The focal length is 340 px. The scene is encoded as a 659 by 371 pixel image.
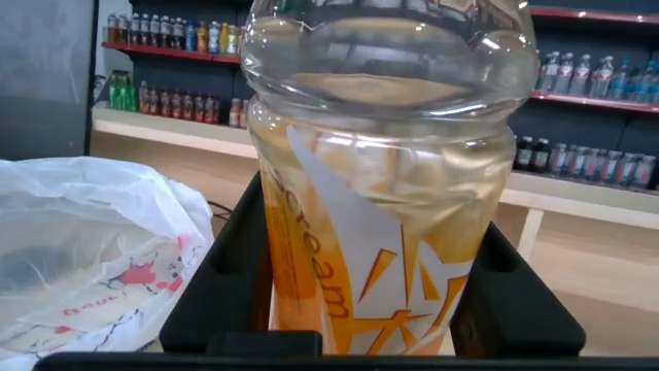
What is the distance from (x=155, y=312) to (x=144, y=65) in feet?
7.014

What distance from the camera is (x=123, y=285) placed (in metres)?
0.441

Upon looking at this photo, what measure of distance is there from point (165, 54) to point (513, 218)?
204.5 cm

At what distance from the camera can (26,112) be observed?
554 millimetres

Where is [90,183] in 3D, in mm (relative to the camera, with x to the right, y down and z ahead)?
(-307, -1, 435)

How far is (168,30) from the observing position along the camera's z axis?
1888mm

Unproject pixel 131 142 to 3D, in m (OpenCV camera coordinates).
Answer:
(-0.376, -0.081, 0.646)

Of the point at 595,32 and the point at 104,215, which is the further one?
the point at 595,32

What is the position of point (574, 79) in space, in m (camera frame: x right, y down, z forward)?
(1.255, -0.536, 1.717)

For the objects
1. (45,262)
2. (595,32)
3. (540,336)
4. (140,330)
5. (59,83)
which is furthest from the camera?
(595,32)

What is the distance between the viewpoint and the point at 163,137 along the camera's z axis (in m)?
0.554

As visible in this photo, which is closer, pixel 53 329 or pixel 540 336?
pixel 540 336

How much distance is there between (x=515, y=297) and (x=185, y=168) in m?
0.670

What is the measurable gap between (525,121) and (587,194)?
1.505 m

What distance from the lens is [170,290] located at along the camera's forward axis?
35.0 cm

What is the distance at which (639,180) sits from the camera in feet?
5.003

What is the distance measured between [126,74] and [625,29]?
267.2 centimetres

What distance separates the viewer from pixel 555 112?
1.718 meters

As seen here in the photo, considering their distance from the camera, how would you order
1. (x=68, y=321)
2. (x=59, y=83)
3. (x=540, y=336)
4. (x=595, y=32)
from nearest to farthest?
(x=540, y=336)
(x=68, y=321)
(x=59, y=83)
(x=595, y=32)

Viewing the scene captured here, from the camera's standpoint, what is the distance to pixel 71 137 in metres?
0.561

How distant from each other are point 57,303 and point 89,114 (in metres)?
0.318

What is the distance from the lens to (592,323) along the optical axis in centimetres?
47.0

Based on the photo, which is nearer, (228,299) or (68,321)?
(228,299)
